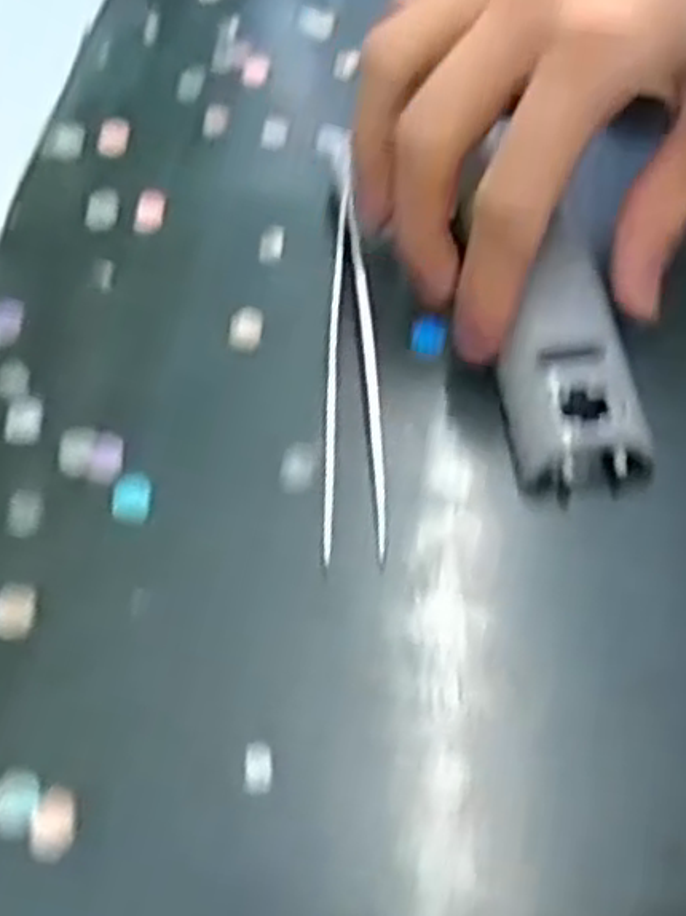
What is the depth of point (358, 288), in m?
0.256
